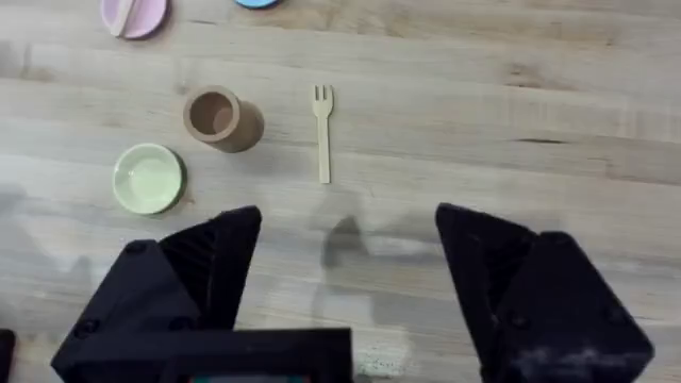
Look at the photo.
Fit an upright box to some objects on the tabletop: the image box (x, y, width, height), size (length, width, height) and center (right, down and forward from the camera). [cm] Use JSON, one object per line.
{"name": "brown wooden cup", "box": [183, 86, 81, 67], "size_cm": [6.7, 5.7, 5.6], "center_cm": [-12.0, -7.2, 41.3]}

